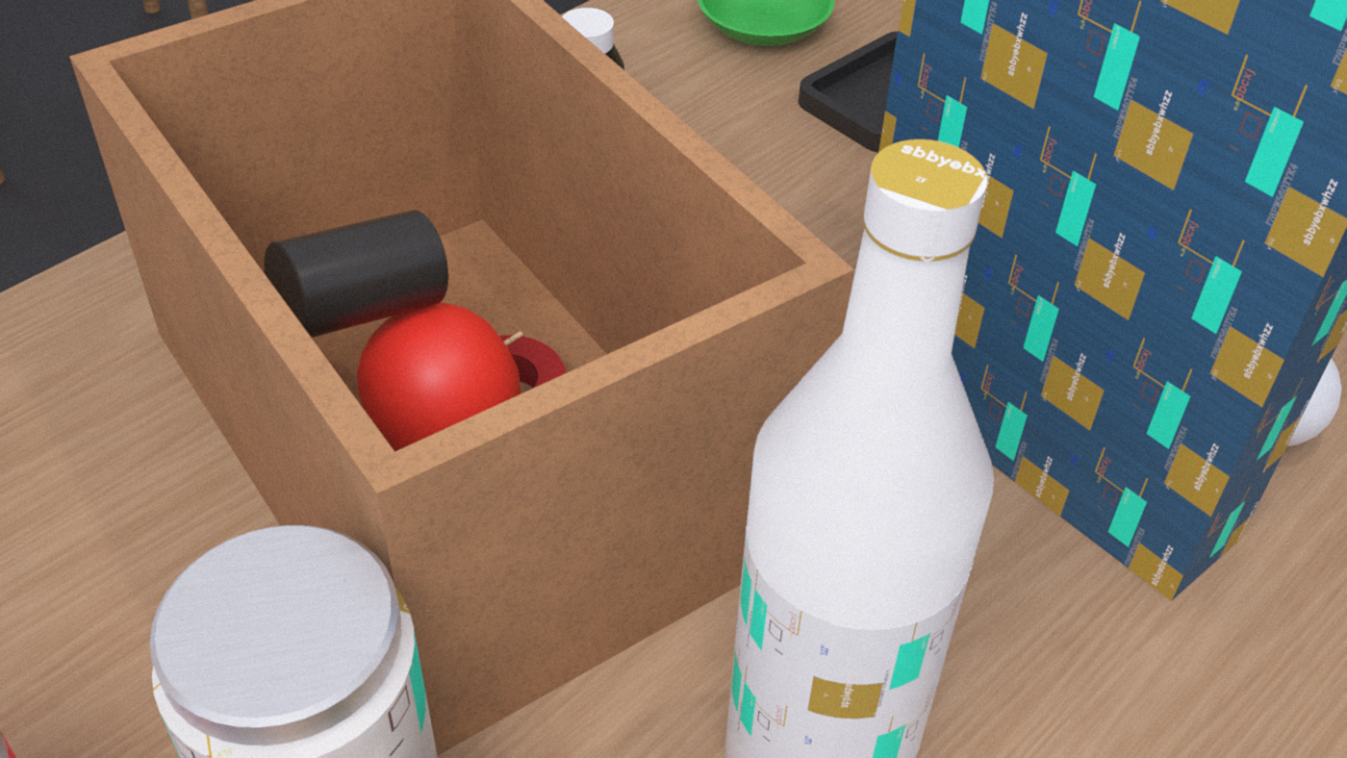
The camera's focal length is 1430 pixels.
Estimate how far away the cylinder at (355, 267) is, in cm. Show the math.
Physical size ≈ 4.2 cm
Endpoints: (345, 225), (369, 321)
Size in pixels = √((369 - 345)² + (321 - 225)²) = 99 px
Distance = focal length × physical size / size in pixels = 1430 × 4.2 / 99 = 60.7 cm
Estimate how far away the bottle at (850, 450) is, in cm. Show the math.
Physical size ≈ 7.3 cm
Endpoints: (757, 441), (991, 465)
Size in pixels = √((991 - 757)² + (465 - 441)²) = 235 px
Distance = focal length × physical size / size in pixels = 1430 × 7.3 / 235 = 44.4 cm
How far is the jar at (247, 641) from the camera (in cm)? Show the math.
Physical size ≈ 8.3 cm
Endpoints: (150, 641), (415, 641)
Size in pixels = 415 - 150 = 265 px
Distance = focal length × physical size / size in pixels = 1430 × 8.3 / 265 = 44.8 cm
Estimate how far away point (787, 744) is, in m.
0.513
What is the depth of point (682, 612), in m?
0.631
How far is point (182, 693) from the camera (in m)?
0.439
